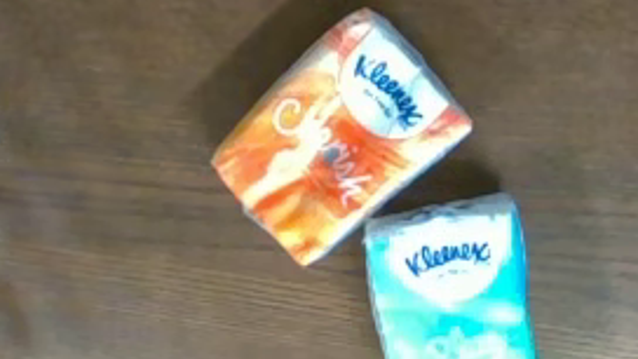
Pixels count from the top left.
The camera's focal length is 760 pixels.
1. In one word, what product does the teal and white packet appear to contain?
Tissues
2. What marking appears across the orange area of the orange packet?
The word "Cherish" appears there in white, script-style lettering.
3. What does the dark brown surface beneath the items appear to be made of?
The surface appears to be made of wood.
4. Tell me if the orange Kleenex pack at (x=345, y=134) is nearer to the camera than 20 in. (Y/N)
Y
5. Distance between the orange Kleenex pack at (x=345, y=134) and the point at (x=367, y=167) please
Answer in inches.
Around 0.5 in
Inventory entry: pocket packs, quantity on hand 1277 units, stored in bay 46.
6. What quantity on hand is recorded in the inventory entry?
The recorded quantity on hand is 1277 units.
